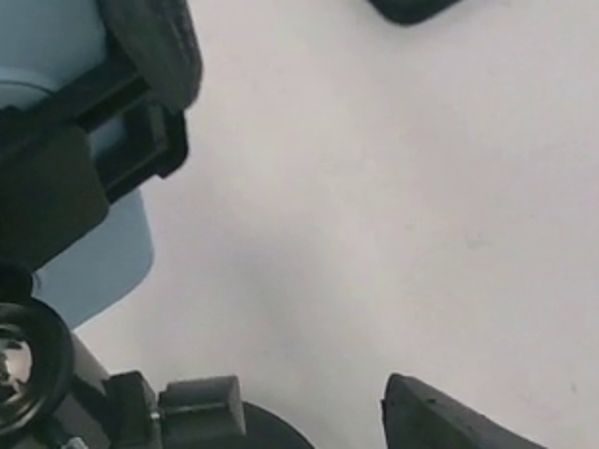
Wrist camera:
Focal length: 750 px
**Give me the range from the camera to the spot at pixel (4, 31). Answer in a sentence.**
The spot at pixel (4, 31) has a depth from the camera of 0.11 metres.

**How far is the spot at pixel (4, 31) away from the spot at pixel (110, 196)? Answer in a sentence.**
The real-world distance between the spot at pixel (4, 31) and the spot at pixel (110, 196) is approximately 0.04 metres.

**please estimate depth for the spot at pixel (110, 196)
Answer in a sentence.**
Relative to the camera, the spot at pixel (110, 196) sits at a depth of 0.14 metres.

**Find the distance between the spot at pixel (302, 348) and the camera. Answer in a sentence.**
From the viewpoint of this photo, the spot at pixel (302, 348) is 0.29 metres away.

